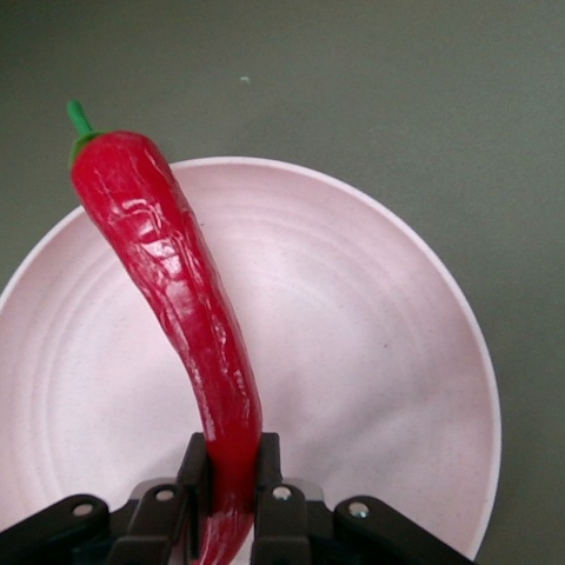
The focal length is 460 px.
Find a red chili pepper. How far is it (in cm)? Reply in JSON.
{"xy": [130, 191], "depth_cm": 13.0}
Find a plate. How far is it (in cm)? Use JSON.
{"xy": [365, 341], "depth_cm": 18.2}
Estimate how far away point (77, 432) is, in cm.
18.7
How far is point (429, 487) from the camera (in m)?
0.169
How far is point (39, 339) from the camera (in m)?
0.186
